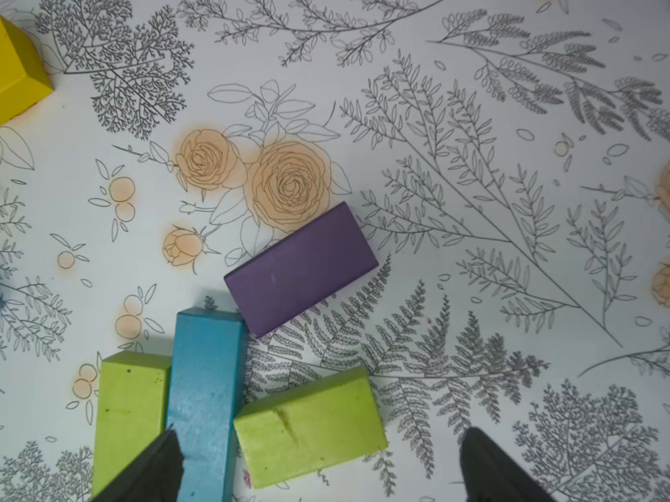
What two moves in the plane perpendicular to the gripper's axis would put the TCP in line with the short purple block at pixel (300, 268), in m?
The in-plane displacement from the gripper axis to the short purple block at pixel (300, 268) amounts to 0.008 m to the left and 0.022 m up.
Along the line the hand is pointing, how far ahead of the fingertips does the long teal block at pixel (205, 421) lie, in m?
About 0.037 m, forward only.
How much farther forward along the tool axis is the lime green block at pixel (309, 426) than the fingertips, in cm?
Something like 3.3 cm.
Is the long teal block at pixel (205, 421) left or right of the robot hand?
Hmm, left.
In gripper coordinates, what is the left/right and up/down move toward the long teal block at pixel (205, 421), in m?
The in-plane displacement from the gripper axis to the long teal block at pixel (205, 421) amounts to 0.050 m to the left and 0.037 m down.
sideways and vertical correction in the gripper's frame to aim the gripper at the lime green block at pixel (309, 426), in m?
To line the gripper up with the lime green block at pixel (309, 426) in its own frame, it should move 0.004 m to the left and 0.034 m down.
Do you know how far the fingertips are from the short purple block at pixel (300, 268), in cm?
About 6.5 cm from the short purple block at pixel (300, 268).
